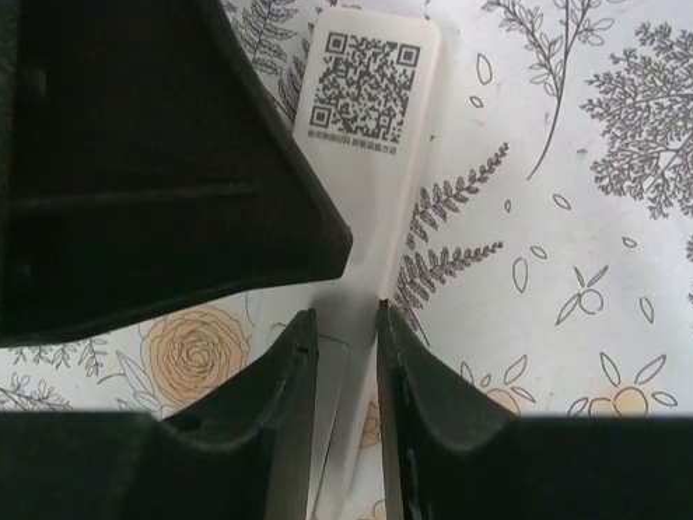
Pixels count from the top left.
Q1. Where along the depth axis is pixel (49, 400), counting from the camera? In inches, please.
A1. I'd say 8.0 inches.

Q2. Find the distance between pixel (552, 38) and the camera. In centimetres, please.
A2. It's roughly 15.0 centimetres from the lens.

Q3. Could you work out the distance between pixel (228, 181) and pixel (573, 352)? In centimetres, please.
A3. The distance is about 11.1 centimetres.

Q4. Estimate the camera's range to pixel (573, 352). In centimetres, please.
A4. The depth is 15.8 centimetres.

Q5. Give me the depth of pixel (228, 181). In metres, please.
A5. I'd estimate 0.105 metres.

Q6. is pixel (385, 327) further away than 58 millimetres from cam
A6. yes

